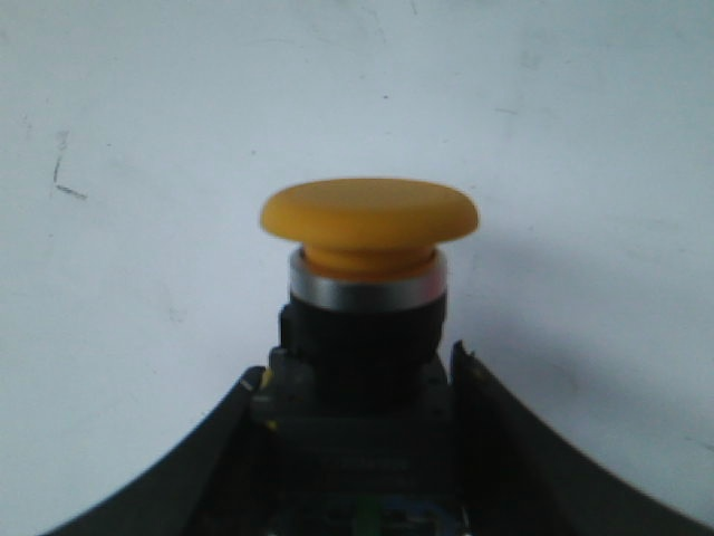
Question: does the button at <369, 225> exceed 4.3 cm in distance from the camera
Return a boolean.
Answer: true

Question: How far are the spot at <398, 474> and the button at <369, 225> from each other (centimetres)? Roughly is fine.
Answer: ~4 cm

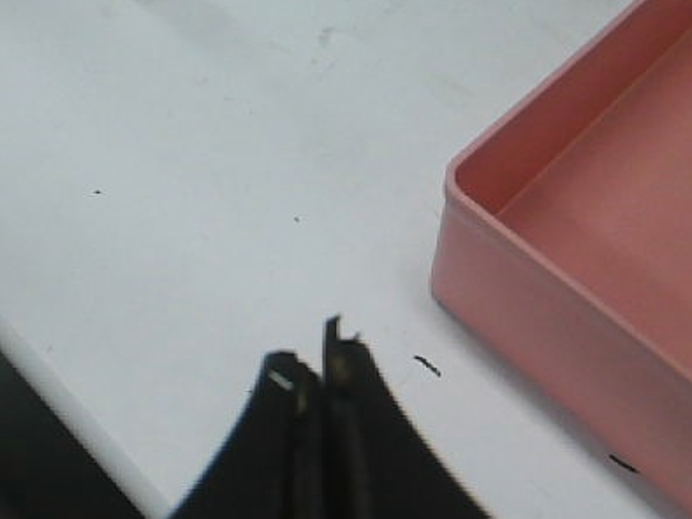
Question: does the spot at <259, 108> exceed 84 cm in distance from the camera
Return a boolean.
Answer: false

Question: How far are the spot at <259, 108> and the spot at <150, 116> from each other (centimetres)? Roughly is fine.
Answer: ~6 cm

